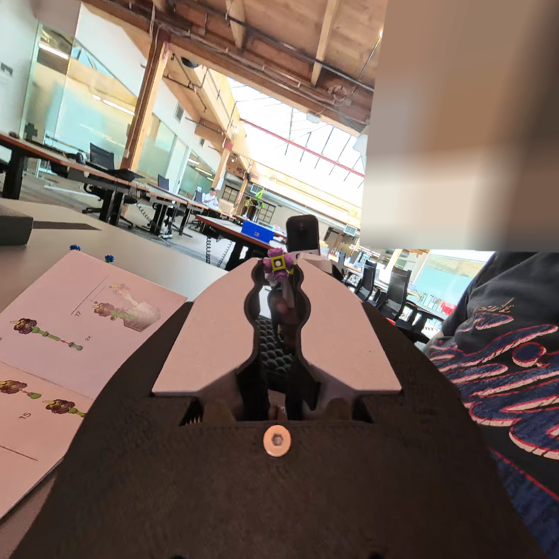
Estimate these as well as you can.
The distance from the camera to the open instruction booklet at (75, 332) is 19.1 cm.
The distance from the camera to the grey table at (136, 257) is 53.0 cm.
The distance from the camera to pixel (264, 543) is 3.7 cm.
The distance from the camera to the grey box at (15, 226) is 34.5 cm.
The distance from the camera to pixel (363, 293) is 330.0 cm.
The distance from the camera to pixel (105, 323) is 19.8 cm.
